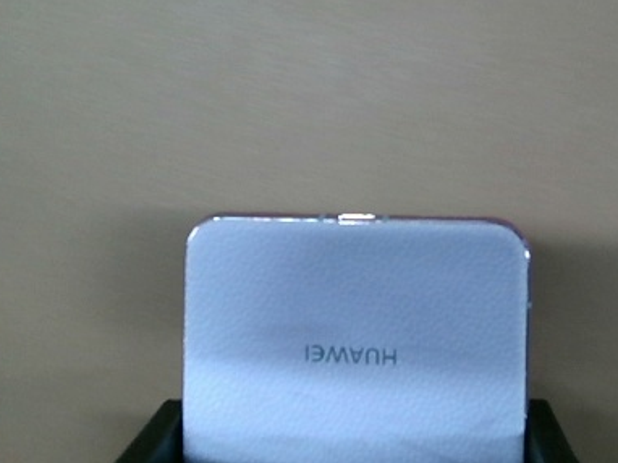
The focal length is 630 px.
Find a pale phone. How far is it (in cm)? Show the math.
Location: (355, 400)
Endpoints: (185, 389), (526, 392)
Span in pixels = √((526 - 185)² + (392 - 389)²) = 341 px
Physical span ≈ 7.0 cm
Distance from the camera = focal length × physical span / span in pixels = 630 × 7.0 / 341 = 12.9 cm
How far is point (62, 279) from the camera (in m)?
0.177
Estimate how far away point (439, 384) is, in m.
0.127
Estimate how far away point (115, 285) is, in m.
0.177
